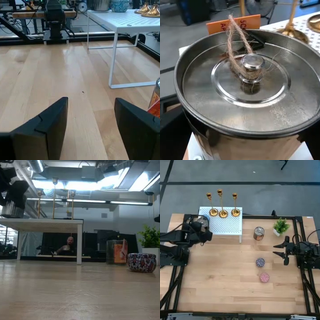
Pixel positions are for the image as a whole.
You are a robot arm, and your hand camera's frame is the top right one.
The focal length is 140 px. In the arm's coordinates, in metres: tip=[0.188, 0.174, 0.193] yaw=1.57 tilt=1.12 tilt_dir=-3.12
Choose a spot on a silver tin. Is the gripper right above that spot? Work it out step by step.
Silver tin: pixel (253, 90)
Where the gripper would land: (244, 106)
Gap right in the image ~ 0.005 m
Gap up in the image ~ -0.005 m (measured parallel to the ground, though from here the point appears above the landing spot)
Image right, in the arm's axes = (cos(yaw), sin(yaw)) = (cos(1.57), sin(1.57)) = (0.001, 1.000)
Image up, in the arm's axes = (-sin(yaw), cos(yaw)) = (-1.000, 0.001)
Move = gap right * image right + gap up * image up = 0.005 * (0.001, 1.000) + (-0.005) * (-1.000, 0.001) = (0.005, 0.005) m
Goal = tip + move = (0.188, 0.174) + (0.005, 0.005) = (0.193, 0.179) m
Length of the move = sqrt(0.005**2 + 0.005**2) = 0.007 m
Lined up (within 0.02 m)? 0.007 < 0.02, so yes
